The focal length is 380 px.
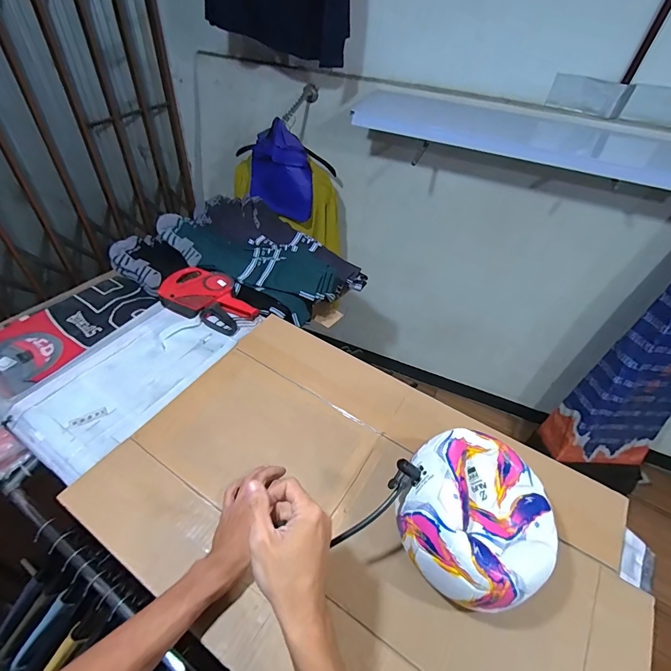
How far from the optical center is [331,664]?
338 mm

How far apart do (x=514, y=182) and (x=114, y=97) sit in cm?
184.8

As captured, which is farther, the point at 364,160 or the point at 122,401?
the point at 364,160

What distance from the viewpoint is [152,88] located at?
1937mm

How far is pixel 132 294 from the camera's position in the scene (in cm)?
102.7

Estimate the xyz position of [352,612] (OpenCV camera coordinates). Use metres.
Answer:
(0.022, 0.371, 0.515)

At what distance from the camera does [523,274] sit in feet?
5.62

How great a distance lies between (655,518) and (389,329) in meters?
1.45

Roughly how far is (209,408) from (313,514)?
373 millimetres

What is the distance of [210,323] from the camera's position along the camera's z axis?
866 mm

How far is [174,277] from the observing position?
0.93 metres

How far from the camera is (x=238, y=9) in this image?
1287 mm

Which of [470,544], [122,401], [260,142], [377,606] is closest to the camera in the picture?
[470,544]

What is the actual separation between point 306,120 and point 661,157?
133.4cm

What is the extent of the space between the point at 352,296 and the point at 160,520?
5.190 feet

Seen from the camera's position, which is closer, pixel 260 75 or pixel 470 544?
pixel 470 544

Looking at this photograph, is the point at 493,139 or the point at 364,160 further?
the point at 364,160

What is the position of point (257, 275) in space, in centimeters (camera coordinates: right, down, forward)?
(-21.7, -16.9, 107.1)

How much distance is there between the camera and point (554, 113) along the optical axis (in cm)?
135.1

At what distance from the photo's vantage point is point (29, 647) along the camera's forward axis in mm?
708

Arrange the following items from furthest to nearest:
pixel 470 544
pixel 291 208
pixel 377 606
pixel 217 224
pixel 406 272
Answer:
pixel 406 272 > pixel 291 208 > pixel 217 224 > pixel 377 606 > pixel 470 544

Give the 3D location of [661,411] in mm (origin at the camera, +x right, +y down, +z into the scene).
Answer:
(1308, 304, 1543)

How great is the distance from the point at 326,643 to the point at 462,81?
1.93 metres
